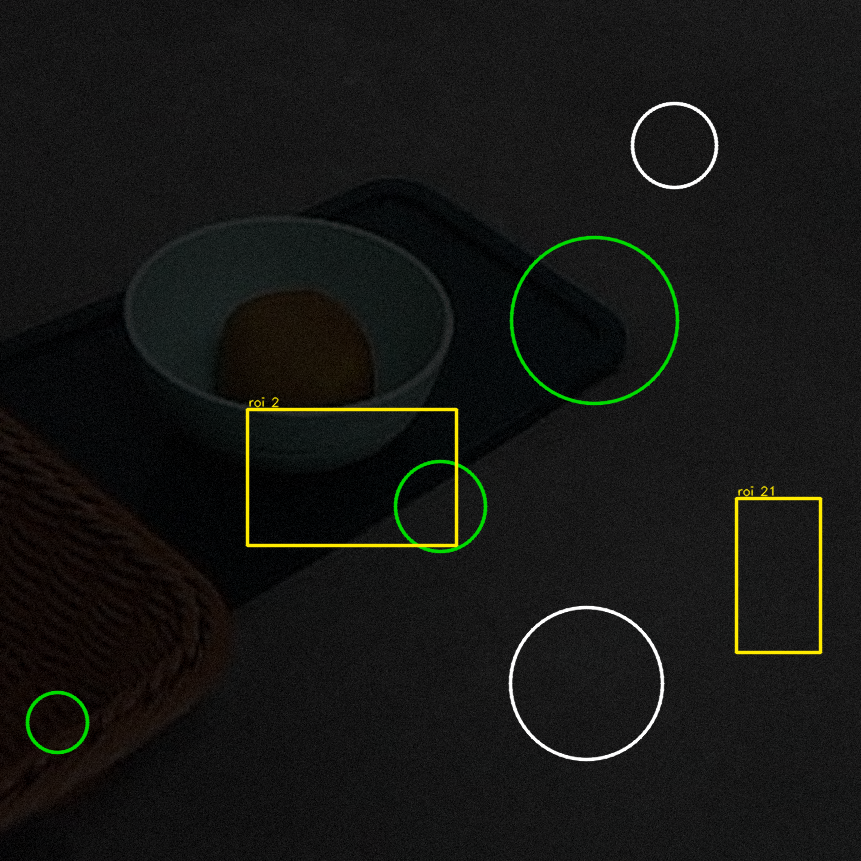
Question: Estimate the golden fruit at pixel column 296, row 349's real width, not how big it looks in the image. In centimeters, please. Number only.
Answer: 5.6

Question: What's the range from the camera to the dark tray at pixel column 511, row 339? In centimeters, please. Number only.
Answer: 66.8

